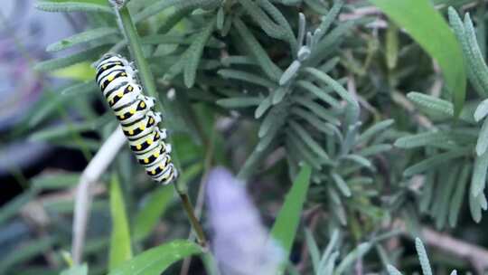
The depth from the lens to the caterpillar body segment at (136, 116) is 0.292m.
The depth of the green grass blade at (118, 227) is 0.345m.
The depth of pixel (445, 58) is 0.270m.
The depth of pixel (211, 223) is 0.392m.
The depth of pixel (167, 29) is 0.311m.
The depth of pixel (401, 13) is 0.259m.
